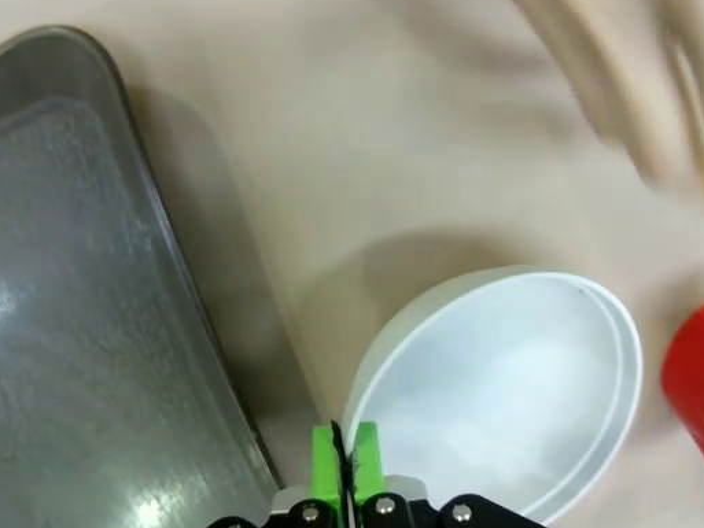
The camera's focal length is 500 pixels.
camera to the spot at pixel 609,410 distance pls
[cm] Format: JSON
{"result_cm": 16.9}
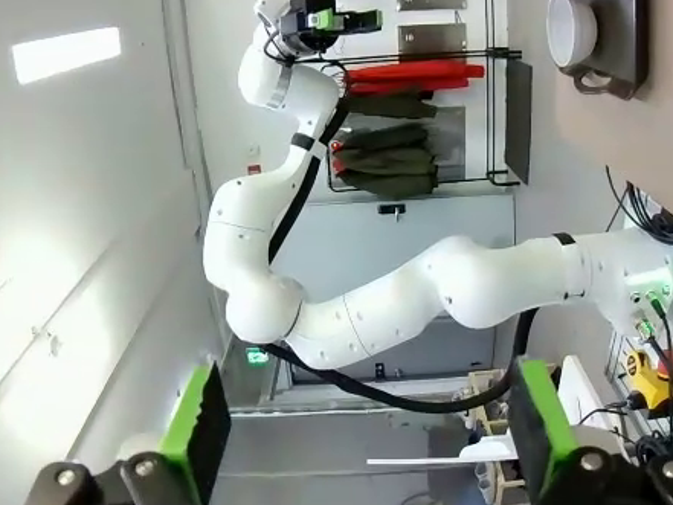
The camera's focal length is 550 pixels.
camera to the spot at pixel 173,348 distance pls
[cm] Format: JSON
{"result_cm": 408.0}
